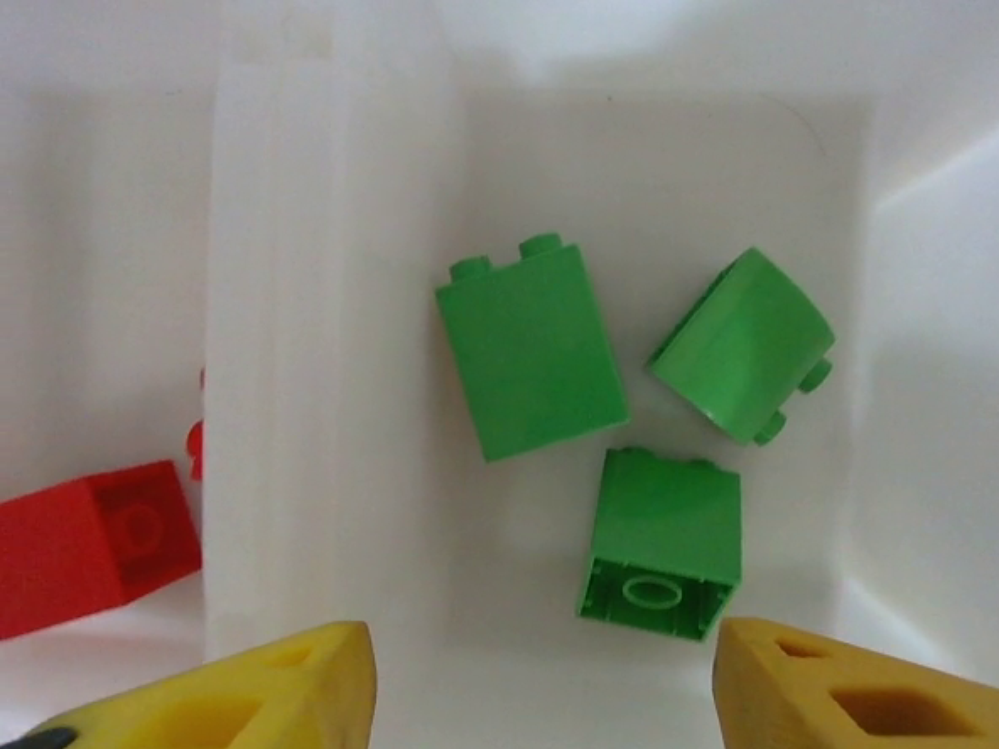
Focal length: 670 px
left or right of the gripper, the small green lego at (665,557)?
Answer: Right
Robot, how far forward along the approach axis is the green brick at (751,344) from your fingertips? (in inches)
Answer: 2.4 in
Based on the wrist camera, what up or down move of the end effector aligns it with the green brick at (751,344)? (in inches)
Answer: 0.9 in up
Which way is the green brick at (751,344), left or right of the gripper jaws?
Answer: Right
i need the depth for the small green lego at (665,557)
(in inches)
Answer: 5.4 in
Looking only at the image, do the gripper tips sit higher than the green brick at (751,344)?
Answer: No
